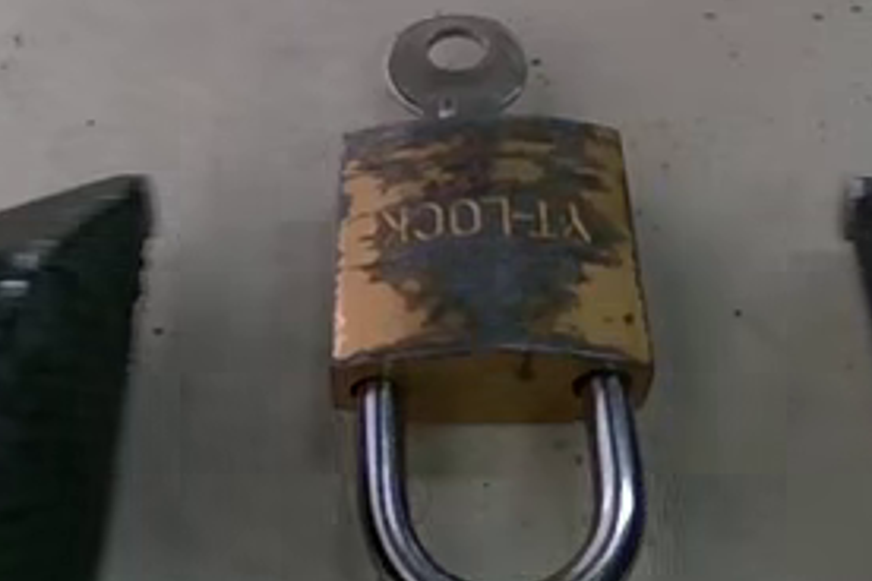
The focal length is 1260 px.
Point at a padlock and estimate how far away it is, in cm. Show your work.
Location: (491, 307)
Opposite edges: (336, 329), (646, 329)
Size in the image = 646 - 336 = 310 px
True size ≈ 2.2 cm
Distance = focal length × true size / size in the image = 1260 × 2.2 / 310 = 8.9 cm
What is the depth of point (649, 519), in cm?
8.9
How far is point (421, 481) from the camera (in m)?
0.092
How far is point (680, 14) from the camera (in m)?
0.123
